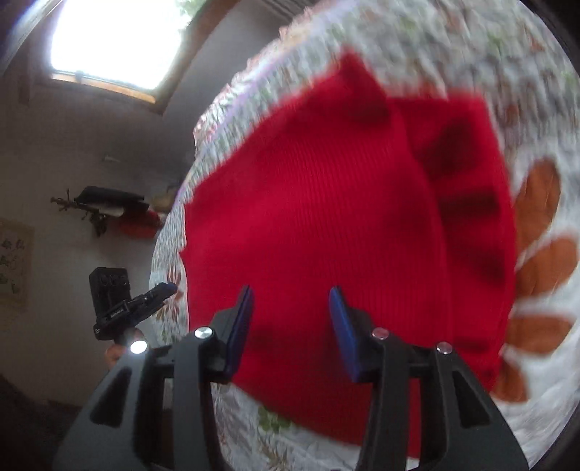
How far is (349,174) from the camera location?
12.8 centimetres

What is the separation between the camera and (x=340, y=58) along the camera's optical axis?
115 mm

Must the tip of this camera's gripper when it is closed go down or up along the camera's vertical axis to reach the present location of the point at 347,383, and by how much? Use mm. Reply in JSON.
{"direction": "down", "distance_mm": 63}

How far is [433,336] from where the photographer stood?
3.56 inches

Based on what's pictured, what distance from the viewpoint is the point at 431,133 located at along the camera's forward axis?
90 mm

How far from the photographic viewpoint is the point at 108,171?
1810mm

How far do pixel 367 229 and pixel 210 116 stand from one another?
1.327 m

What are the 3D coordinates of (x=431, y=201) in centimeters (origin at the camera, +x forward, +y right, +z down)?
(9.6, 7.1, -1.9)

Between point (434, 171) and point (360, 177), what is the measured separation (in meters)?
0.044

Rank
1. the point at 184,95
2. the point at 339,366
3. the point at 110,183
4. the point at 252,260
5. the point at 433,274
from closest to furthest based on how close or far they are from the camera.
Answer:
the point at 433,274 < the point at 339,366 < the point at 252,260 < the point at 184,95 < the point at 110,183

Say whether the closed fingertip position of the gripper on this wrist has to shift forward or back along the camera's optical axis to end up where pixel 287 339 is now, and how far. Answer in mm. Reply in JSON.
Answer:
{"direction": "forward", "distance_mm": 38}

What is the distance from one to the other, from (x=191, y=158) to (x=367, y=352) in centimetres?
247.7

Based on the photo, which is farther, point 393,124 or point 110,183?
point 110,183

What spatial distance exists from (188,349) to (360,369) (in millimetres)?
61

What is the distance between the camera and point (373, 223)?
0.392 feet

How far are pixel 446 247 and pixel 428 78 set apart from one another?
0.098 metres

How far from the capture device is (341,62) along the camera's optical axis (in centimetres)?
11.5

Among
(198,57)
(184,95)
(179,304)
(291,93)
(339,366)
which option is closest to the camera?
(339,366)

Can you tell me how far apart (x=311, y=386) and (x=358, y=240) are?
4.74 inches

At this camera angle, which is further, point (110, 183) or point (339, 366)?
point (110, 183)

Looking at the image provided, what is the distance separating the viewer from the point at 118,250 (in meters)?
1.846

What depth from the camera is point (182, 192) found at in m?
0.438

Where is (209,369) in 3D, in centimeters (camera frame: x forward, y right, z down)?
(6.5, -2.9, 4.7)

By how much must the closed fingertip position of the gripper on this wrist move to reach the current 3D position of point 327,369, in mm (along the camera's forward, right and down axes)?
(10, 25, 58)

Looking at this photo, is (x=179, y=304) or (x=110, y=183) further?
(x=110, y=183)

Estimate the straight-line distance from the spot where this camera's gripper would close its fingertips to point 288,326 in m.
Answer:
0.051

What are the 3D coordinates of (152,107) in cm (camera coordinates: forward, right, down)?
(151.7, -129.9, -122.5)
